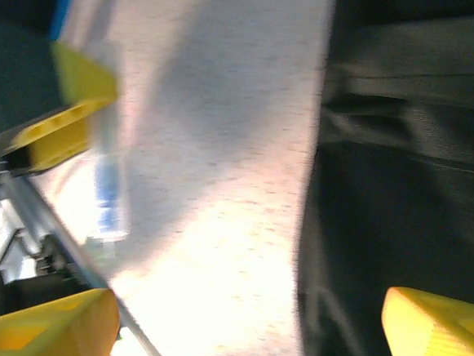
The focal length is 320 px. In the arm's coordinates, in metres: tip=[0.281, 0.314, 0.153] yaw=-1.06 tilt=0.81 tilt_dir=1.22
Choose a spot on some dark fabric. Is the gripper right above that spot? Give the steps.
Dark fabric: pixel (405, 202)
Going straight down, the gripper lands at: (347, 268)
Offset right in the image ≈ 0.030 m
Offset up in the image ≈ 0.033 m
Image right, in the arm's axes = (cos(yaw), sin(yaw)) = (cos(-1.06), sin(-1.06)) = (0.489, -0.872)
Image up, in the arm's axes = (-sin(yaw), cos(yaw)) = (0.872, 0.489)
Move = offset right * image right + offset up * image up = 0.030 * (0.489, -0.872) + 0.033 * (0.872, 0.489) = (0.043, -0.010) m
Target = tip + move = (0.281, 0.314) + (0.043, -0.010) = (0.324, 0.304) m
Distance to move = sqrt(0.043^2 + (-0.010)^2) = 0.044 m
Lined up (within 0.02 m)? 0.044 >= 0.02, so no
